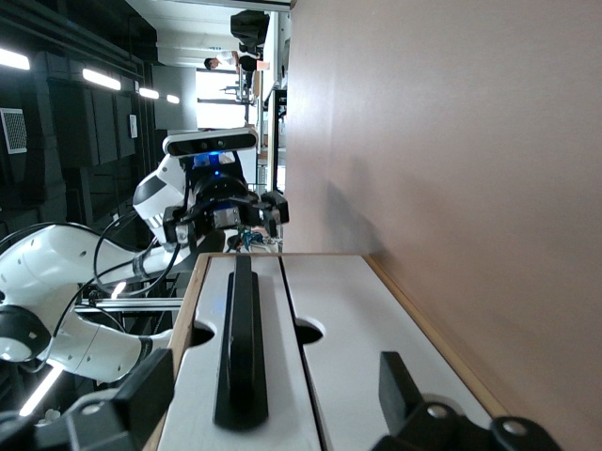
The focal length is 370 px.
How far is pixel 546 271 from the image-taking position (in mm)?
184

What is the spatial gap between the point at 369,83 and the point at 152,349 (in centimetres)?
77.7

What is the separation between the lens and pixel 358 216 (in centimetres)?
51.6

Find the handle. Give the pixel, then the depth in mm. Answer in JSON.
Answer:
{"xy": [235, 348], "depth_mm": 222}

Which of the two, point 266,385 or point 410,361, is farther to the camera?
point 410,361

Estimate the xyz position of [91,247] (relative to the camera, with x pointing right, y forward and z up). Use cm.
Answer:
(-34.8, 59.4, -3.4)

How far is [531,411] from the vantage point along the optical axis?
0.192 m

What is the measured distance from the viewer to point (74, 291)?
0.673 metres

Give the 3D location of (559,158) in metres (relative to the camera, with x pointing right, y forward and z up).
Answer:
(0.126, 0.177, 0.034)

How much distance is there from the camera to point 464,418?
0.107 metres

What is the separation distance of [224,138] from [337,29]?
1.070 feet

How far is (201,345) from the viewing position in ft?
0.871

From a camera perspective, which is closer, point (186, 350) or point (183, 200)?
point (186, 350)

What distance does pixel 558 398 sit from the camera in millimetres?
176

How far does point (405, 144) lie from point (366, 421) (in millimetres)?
259

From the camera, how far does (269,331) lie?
0.276 meters

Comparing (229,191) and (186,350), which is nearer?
(186,350)

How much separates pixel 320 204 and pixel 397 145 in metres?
0.411
